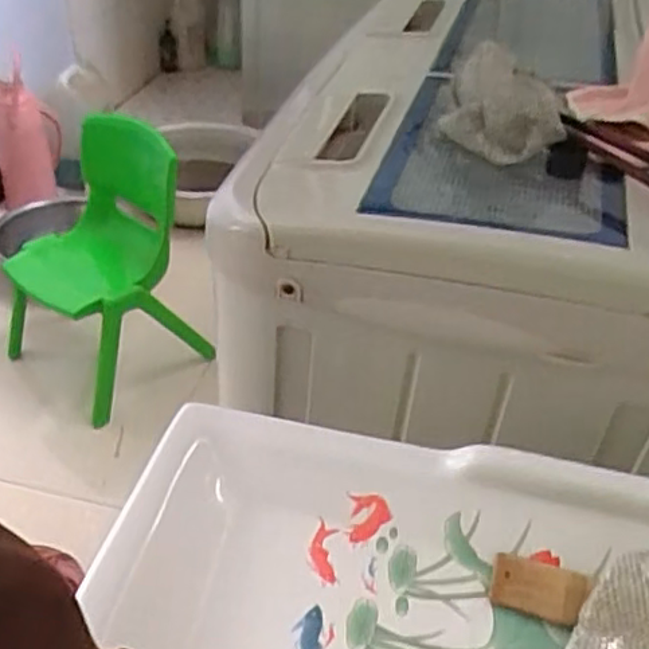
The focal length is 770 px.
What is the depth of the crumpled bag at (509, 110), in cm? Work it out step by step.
Edge pixels: (468, 56), (562, 140)
Physical span ≈ 10.0 cm
Apparent span = √((562 - 468)² + (140 - 56)²) = 126 px
Distance = focal length × physical span / apparent span = 770 × 10.0 / 126 = 61.1 cm
